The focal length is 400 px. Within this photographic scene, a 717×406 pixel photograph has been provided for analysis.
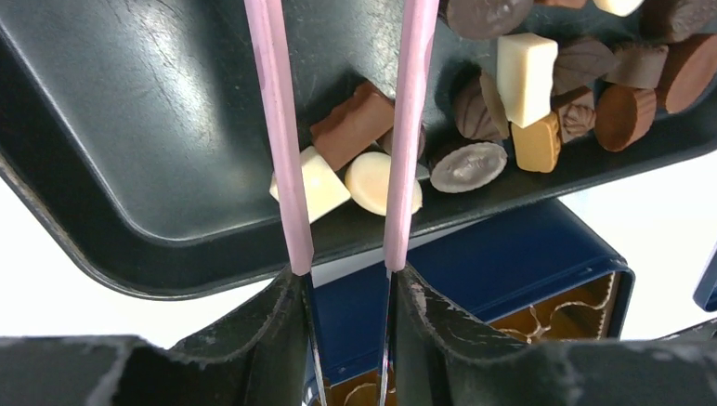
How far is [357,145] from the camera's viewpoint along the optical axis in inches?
6.35

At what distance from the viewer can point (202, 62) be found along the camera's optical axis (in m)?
0.149

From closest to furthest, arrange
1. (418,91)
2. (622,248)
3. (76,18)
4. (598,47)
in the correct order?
(418,91)
(76,18)
(598,47)
(622,248)

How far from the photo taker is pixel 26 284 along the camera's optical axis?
0.602 feet

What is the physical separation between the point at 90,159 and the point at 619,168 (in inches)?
9.71

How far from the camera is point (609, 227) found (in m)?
0.273

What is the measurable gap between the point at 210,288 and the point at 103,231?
0.165 ft

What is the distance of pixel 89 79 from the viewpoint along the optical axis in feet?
0.466

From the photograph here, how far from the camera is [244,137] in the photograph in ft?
0.556

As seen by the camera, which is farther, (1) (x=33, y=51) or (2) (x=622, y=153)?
(2) (x=622, y=153)

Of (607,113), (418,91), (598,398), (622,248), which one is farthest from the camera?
(622,248)

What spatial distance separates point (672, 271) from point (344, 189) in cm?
31.7

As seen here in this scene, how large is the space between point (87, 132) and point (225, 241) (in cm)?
7.3

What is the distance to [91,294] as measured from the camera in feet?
0.643

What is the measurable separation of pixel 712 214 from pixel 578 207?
0.431ft

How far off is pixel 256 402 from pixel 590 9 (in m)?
0.198

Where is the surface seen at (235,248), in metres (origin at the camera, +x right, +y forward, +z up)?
(-0.059, 0.192, -0.022)

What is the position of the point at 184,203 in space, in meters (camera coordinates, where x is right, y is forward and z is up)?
(-0.079, 0.180, 0.000)

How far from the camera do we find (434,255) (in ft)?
0.744

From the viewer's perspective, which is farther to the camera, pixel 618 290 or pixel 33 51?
pixel 618 290

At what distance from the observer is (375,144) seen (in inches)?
7.03

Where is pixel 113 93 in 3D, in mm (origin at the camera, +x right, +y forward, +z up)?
(-90, 147, 40)

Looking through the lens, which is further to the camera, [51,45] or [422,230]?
[422,230]
